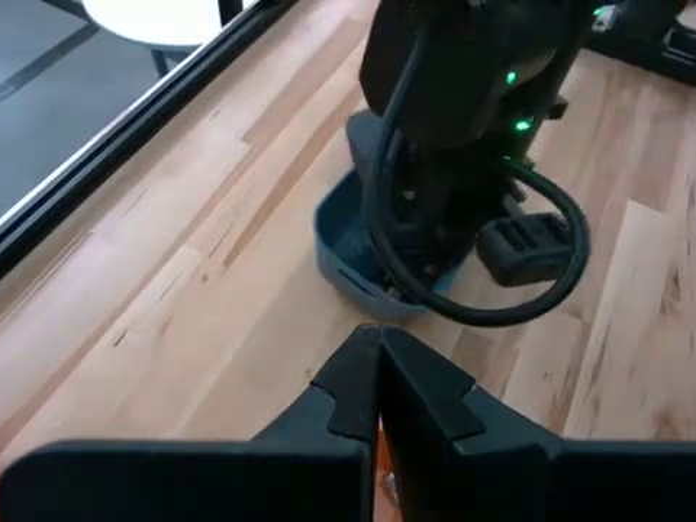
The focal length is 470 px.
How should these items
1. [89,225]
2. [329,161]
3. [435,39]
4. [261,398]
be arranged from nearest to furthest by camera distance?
[435,39], [261,398], [89,225], [329,161]

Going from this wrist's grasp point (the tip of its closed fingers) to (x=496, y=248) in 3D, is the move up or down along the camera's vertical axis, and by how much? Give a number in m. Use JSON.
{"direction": "up", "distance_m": 0.027}

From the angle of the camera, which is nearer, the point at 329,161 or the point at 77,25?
the point at 329,161

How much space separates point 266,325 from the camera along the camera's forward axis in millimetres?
343

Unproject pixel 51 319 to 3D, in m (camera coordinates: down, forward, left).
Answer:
(0.042, 0.332, 0.214)

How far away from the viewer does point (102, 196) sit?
0.389 meters

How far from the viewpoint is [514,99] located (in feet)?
0.793

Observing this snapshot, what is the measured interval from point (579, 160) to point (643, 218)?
7.8 cm

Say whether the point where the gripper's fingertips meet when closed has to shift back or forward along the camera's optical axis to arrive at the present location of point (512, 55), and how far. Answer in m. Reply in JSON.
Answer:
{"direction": "forward", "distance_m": 0.068}

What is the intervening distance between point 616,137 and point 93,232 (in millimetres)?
493

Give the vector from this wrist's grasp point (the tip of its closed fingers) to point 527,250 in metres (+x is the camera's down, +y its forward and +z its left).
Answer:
(-0.026, 0.141, -0.087)

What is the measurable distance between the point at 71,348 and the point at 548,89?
1.123ft

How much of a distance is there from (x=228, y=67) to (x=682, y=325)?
0.472 metres

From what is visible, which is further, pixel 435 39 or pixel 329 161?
pixel 329 161

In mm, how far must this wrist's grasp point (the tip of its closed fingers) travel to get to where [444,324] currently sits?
254

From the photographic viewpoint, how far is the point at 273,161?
42.3 cm

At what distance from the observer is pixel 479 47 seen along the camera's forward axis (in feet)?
0.562

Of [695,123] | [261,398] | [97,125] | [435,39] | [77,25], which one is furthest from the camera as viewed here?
[77,25]

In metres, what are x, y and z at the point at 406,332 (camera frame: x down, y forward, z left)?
(0.015, 0.101, -0.013)

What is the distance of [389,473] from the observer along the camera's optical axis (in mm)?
294

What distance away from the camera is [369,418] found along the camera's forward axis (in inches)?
2.50

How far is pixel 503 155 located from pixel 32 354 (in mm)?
335

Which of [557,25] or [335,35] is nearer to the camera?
[557,25]

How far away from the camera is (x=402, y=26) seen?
18.6 centimetres

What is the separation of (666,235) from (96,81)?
1866 millimetres

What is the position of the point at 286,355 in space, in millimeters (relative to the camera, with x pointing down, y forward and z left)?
(67, 332, 44)

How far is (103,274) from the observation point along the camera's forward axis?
1.160 feet
